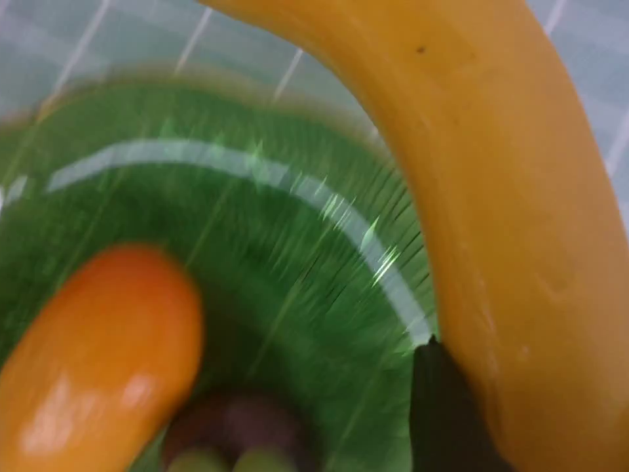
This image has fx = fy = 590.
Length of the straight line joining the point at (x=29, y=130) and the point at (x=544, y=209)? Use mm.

It comes to 234 millimeters.

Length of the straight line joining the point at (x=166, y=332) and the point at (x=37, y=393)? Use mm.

It comes to 44 millimeters.

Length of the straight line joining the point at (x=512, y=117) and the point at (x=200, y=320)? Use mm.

It comes to 156 millimeters.

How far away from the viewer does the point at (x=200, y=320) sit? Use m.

Depth: 0.217 meters.

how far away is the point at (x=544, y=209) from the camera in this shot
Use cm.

8.4 centimeters.

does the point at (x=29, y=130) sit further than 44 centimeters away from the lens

no

